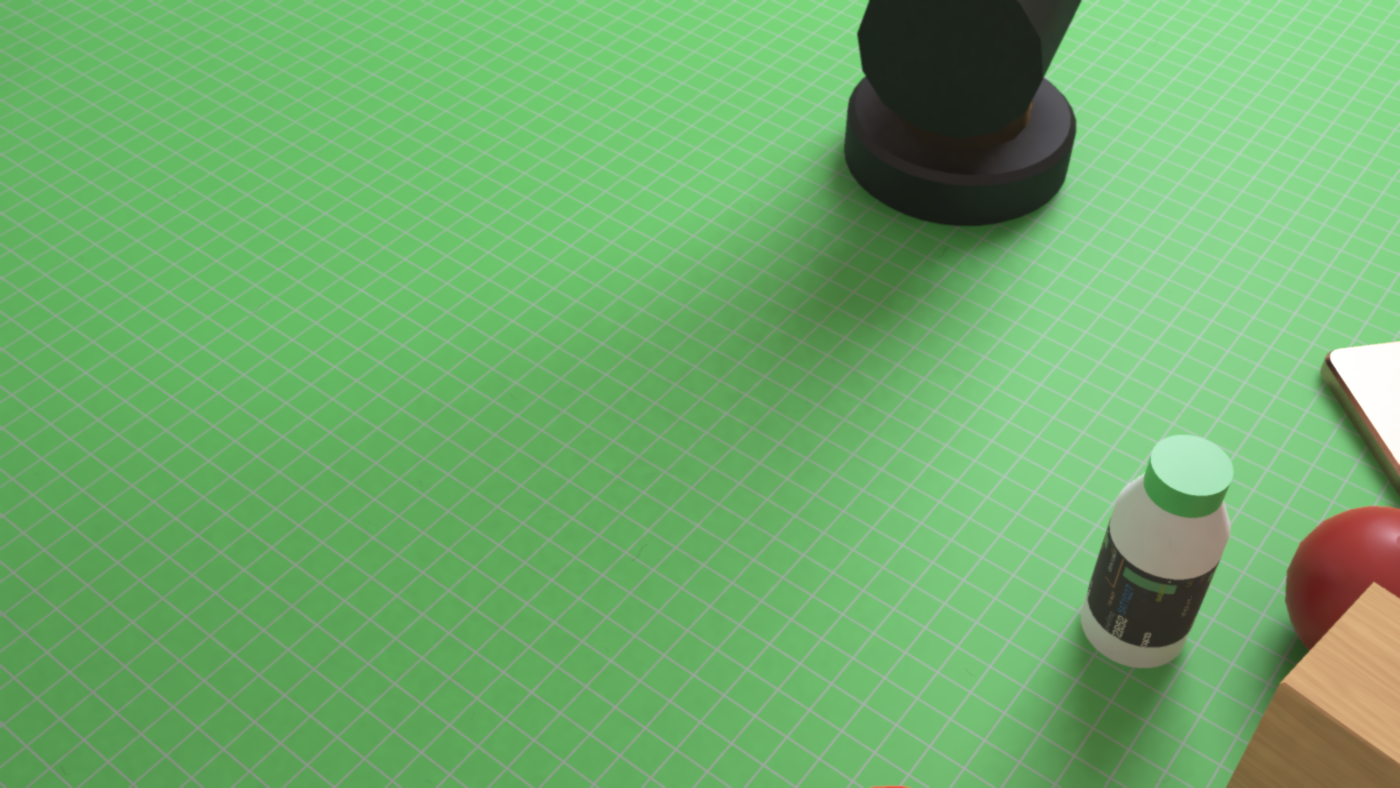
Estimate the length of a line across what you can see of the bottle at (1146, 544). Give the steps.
Physical span ≈ 4.3 cm
Edges: (1107, 529), (1214, 572)
Apparent span = √((1214 − 1107)² + (572 − 529)²) = 115 px
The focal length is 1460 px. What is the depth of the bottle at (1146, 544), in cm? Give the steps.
Distance from the camera = focal length × physical span / apparent span = 1460 × 4.3 / 115 = 54.6 cm
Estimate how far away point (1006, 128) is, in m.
0.787
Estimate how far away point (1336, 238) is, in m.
0.792
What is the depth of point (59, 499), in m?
0.666
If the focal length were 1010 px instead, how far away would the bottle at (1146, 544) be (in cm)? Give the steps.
Distance from the camera = focal length × physical span / apparent span = 1010 × 4.3 / 115 = 37.8 cm
